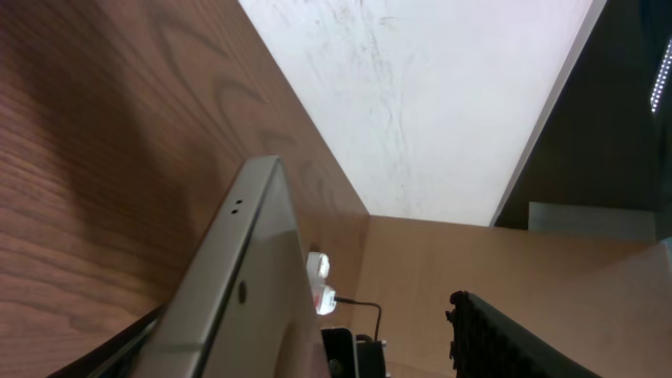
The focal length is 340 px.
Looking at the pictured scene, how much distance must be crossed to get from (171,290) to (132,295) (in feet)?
0.145

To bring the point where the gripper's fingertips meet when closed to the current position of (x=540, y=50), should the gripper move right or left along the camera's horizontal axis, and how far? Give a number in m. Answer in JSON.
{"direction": "right", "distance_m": 0.225}

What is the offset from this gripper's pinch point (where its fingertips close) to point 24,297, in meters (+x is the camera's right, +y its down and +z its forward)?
(-0.197, 0.034, 0.118)

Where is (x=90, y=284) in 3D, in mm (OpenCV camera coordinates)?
(-186, 71, 253)

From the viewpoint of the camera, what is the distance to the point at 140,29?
0.892ft

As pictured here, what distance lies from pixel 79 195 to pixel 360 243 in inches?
34.04

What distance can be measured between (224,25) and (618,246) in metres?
1.042

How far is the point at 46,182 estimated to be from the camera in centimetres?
21.8

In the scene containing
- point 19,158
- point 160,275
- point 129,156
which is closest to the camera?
point 19,158

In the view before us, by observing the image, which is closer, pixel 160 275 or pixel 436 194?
pixel 160 275

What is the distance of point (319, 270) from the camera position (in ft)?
2.114

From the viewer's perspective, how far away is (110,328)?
27.1 cm

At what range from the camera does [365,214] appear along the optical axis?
3.594 feet

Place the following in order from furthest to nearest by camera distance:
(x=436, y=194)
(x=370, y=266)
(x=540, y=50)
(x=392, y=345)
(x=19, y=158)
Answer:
1. (x=370, y=266)
2. (x=392, y=345)
3. (x=436, y=194)
4. (x=540, y=50)
5. (x=19, y=158)

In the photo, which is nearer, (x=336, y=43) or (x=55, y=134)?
(x=55, y=134)

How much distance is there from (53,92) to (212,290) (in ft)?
0.755

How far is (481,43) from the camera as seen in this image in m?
0.382

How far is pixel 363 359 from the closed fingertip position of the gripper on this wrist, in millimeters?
126

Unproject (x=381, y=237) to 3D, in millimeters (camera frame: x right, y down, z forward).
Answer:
(137, 154, 1093)

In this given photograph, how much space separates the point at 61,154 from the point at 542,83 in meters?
0.492

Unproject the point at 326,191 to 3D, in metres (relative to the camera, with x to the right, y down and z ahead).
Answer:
(-0.027, 0.004, 0.726)

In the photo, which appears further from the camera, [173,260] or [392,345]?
[392,345]

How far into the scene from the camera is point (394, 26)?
1.256 ft

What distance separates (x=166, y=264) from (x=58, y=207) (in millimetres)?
115

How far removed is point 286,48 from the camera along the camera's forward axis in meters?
0.451

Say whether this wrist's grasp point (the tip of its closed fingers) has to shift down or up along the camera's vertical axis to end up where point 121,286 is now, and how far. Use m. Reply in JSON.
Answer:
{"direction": "down", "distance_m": 0.045}

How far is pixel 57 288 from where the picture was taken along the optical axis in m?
0.230
